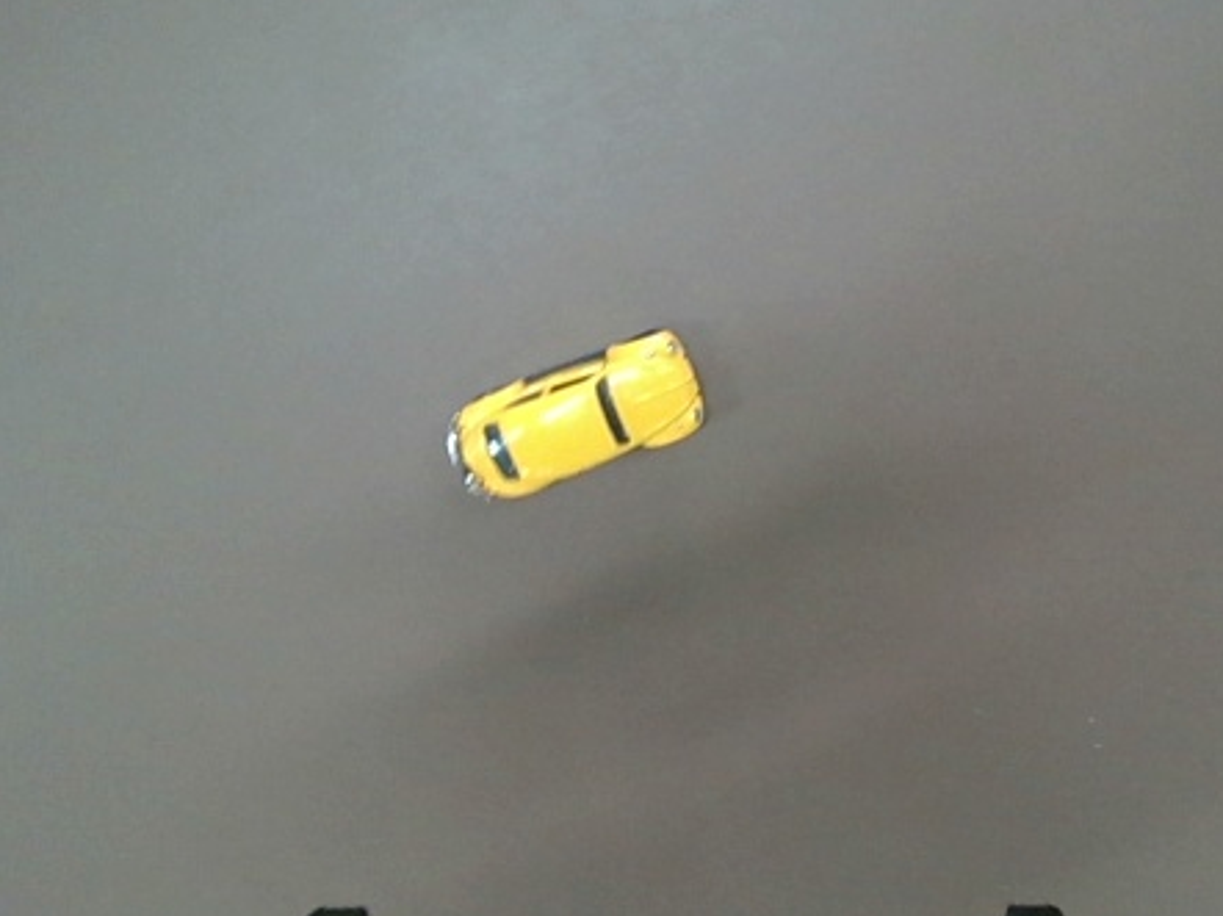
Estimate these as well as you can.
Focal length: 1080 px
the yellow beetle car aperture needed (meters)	0.046
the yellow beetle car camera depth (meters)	0.444
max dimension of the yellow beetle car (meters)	0.111
